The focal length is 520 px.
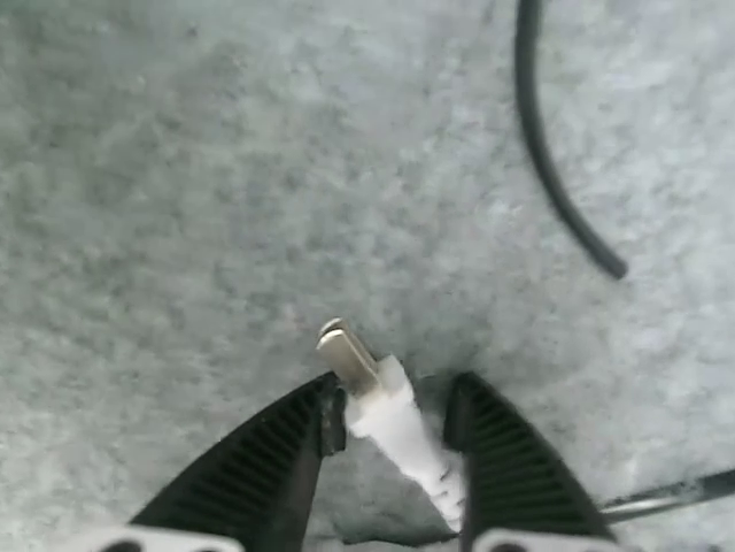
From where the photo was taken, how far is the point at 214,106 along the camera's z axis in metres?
0.102

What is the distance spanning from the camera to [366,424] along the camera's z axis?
11.1cm

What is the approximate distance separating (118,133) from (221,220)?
0.026 meters

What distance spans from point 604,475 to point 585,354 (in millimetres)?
39

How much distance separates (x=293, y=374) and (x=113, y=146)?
0.064 metres

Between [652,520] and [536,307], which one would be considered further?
[652,520]

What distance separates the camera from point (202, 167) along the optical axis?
0.107 metres

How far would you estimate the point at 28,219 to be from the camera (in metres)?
0.113

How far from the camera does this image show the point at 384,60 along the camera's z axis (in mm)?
97

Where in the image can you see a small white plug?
[389, 420]

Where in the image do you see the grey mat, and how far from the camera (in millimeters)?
[172, 173], 107 millimeters

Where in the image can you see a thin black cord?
(538, 151)

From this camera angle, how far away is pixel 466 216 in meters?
0.108

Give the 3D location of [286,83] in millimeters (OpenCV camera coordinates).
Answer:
(-18, -37, 99)

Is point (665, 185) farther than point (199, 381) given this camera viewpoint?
No

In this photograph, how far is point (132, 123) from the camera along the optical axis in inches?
4.07

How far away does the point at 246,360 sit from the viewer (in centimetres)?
12.6

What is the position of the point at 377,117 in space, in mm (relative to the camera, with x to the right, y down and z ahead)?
(0, -31, 101)

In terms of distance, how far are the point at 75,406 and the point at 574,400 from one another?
126 millimetres
